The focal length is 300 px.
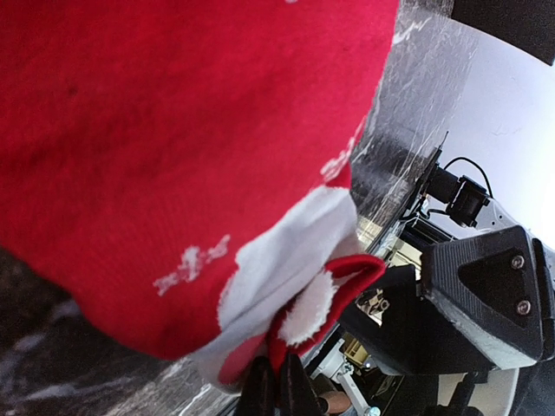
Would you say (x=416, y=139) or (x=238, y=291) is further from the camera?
(x=416, y=139)

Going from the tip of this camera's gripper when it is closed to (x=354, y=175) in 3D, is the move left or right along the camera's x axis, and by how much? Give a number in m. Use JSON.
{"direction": "right", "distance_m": 0.035}

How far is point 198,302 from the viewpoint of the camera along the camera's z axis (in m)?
0.06

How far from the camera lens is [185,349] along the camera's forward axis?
0.07 meters

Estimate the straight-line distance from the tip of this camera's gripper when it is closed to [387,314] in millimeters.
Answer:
84

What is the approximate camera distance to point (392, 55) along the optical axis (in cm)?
9.4

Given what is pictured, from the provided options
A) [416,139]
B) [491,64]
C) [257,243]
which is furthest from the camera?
[491,64]

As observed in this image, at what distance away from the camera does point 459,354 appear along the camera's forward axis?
0.395ft

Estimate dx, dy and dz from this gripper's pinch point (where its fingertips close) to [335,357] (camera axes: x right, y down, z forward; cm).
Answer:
(23.7, 49.4, 89.8)

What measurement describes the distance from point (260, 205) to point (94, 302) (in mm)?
38

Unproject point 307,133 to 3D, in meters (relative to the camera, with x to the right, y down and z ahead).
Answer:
(0.008, -0.016, 0.062)

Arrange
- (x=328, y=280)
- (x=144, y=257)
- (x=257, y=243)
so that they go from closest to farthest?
(x=144, y=257) < (x=257, y=243) < (x=328, y=280)

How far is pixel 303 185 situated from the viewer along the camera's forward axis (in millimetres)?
73

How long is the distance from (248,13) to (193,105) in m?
0.02

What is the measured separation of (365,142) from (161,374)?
11.6 cm

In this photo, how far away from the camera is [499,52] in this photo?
1.594ft

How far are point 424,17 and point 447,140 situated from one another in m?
0.71

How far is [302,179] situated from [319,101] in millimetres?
19

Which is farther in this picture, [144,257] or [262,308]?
[262,308]

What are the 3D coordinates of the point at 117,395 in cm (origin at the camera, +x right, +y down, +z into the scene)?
(-4.3, 5.2, 6.4)

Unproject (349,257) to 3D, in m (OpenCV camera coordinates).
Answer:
(0.026, 0.016, 0.097)

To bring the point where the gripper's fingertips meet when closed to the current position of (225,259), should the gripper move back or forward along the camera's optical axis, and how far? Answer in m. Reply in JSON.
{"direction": "back", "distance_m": 0.028}

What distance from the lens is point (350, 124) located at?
73 millimetres

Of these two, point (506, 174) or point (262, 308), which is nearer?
point (262, 308)

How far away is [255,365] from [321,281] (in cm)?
3.3

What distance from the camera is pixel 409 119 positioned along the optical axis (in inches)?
6.73

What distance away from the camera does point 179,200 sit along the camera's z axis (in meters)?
0.05
